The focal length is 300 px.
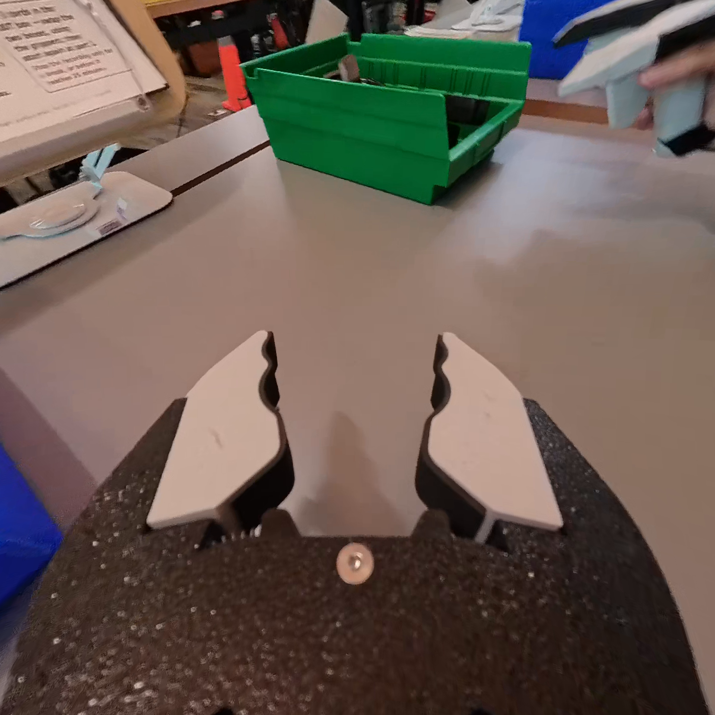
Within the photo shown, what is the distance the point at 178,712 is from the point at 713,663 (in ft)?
0.69

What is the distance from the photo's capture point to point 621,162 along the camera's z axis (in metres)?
0.38

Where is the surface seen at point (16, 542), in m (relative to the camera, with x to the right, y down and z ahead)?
(-0.140, 0.076, 0.123)

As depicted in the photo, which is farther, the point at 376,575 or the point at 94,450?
the point at 94,450

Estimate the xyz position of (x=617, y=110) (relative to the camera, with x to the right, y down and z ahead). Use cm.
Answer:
(20.6, -19.6, 23.8)

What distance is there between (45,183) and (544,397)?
292.3 centimetres

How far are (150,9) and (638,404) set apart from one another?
1.96 meters

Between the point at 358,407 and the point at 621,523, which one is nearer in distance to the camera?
the point at 621,523

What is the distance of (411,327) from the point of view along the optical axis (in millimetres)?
243

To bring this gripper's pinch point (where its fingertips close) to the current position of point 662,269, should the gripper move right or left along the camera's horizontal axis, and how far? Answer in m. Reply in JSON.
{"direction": "right", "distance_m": 0.271}

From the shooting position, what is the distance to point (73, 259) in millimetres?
325

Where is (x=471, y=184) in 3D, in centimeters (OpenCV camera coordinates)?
(14.1, -21.5, 37.3)

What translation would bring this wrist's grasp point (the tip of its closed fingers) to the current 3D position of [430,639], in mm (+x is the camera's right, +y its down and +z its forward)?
(11, 50, -102)

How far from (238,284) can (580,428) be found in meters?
0.29

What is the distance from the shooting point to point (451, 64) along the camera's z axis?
40.2cm

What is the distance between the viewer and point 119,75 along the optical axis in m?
0.28

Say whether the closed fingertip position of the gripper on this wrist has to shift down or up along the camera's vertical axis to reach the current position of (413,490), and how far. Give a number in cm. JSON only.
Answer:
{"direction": "down", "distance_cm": 8.6}

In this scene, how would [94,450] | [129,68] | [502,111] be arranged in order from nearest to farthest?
1. [94,450]
2. [129,68]
3. [502,111]

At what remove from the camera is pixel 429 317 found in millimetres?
248

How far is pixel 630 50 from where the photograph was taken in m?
0.21

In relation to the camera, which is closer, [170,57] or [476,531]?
[476,531]

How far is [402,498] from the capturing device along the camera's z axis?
0.553 feet

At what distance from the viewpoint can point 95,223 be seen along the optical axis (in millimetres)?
353

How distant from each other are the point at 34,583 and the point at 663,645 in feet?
0.81

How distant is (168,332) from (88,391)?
0.07 metres

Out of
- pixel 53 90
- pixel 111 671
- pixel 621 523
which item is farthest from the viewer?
pixel 53 90

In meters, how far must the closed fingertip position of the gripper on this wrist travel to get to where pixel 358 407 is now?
0.07
